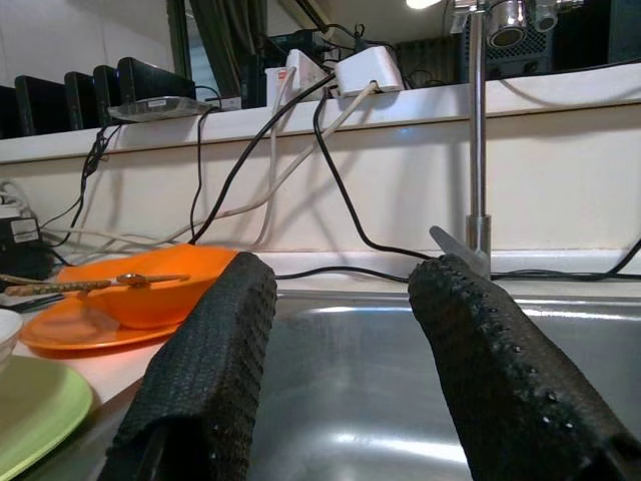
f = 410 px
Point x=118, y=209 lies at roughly 0.665m from the camera.
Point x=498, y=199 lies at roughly 0.483m from the camera.
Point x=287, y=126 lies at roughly 0.519m from the camera.
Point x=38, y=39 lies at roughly 0.902m from the camera.
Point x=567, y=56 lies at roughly 0.497m from the camera.
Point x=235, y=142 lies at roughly 0.561m from the camera.
